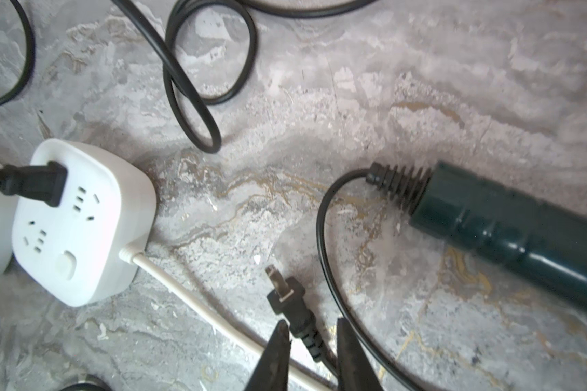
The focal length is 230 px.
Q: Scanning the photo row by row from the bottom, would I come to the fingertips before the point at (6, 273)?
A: Yes.
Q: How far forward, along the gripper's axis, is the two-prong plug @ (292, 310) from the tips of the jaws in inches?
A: 1.1 inches.
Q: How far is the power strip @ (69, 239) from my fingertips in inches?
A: 7.4 inches.
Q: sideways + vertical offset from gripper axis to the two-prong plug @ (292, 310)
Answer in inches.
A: Left 0.5 inches / down 0.9 inches.
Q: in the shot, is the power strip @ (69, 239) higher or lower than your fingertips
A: Higher.
